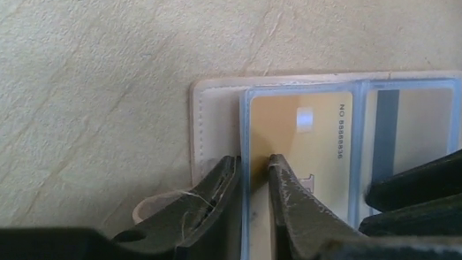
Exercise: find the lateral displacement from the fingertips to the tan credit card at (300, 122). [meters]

Right 0.019 metres

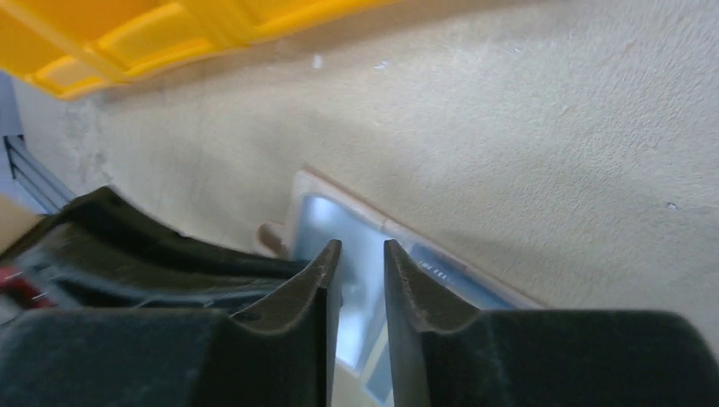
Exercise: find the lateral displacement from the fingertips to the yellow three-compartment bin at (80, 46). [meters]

Left 0.159 metres

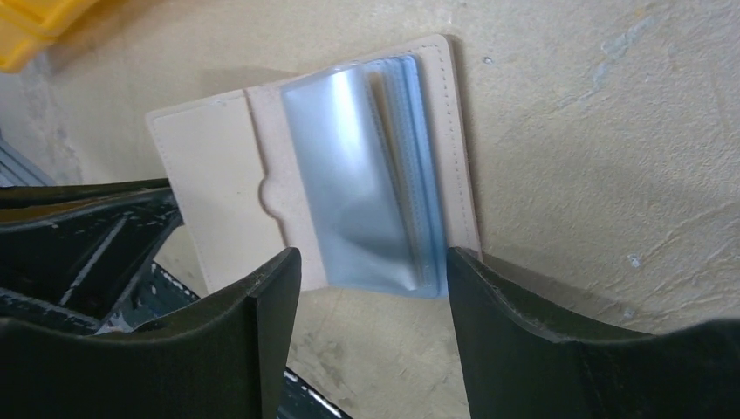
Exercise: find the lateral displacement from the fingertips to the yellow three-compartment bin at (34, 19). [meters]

Left 0.206 metres

